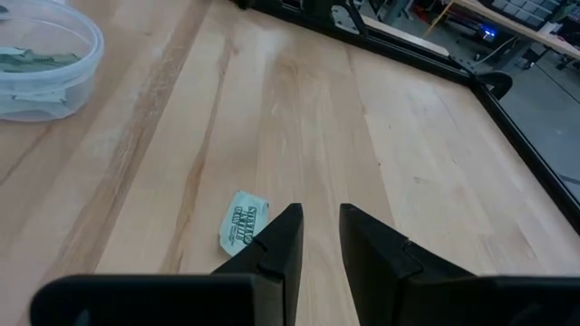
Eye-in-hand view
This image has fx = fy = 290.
Under 10 cm from my fingertips to the sachet near (242, 225)? no
